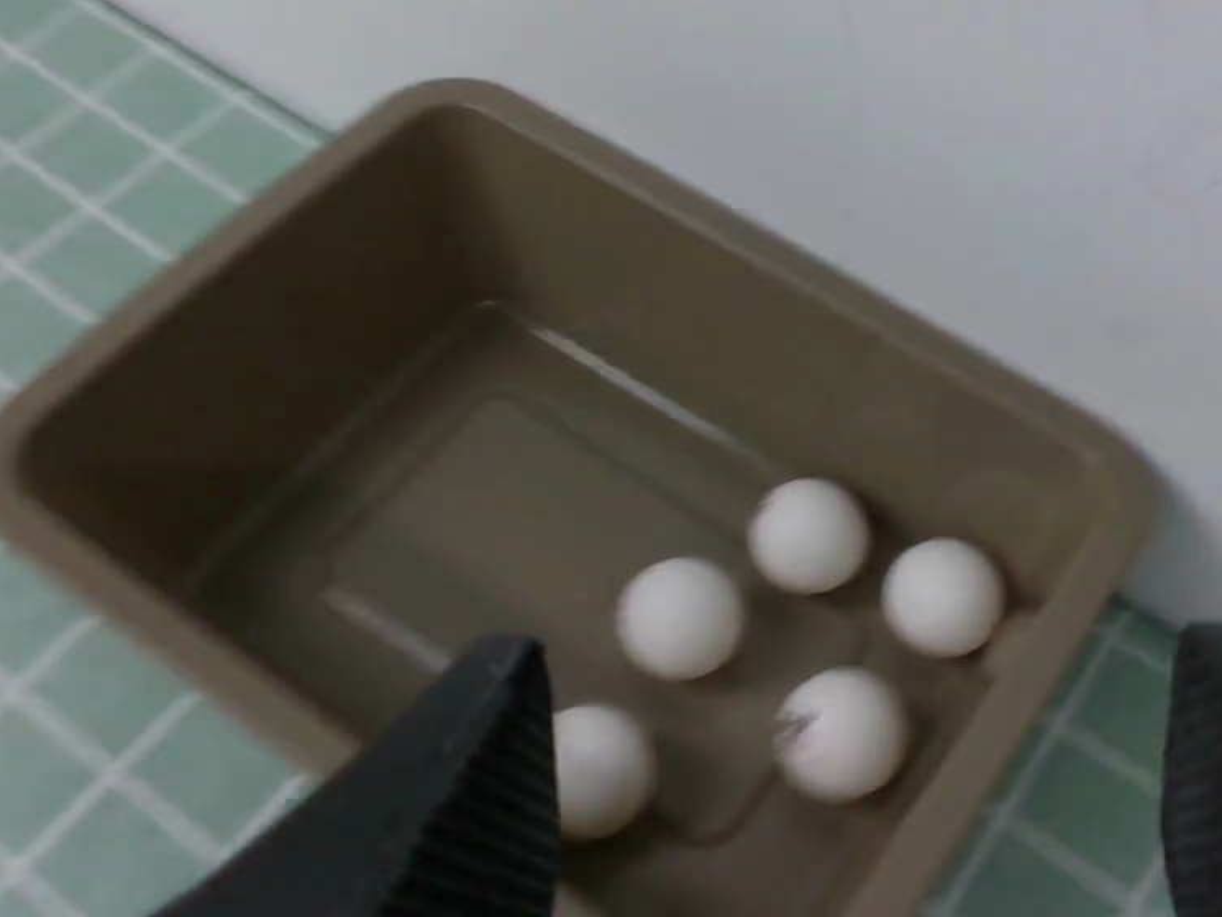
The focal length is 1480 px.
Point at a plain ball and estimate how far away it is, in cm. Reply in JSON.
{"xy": [809, 533], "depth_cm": 49.4}
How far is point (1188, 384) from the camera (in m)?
0.418
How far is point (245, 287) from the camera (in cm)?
49.4
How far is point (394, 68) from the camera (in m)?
0.555
